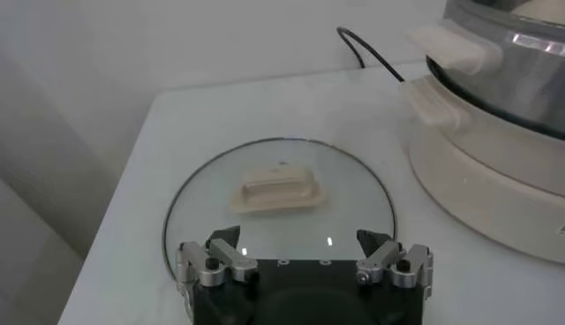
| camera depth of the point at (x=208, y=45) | 0.554 meters. |
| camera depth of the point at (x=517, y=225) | 0.287 meters. |
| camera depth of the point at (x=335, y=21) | 0.563 meters. |
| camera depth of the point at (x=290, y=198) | 0.335 meters. |
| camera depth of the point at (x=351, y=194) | 0.373 meters. |
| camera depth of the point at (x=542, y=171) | 0.250 meters. |
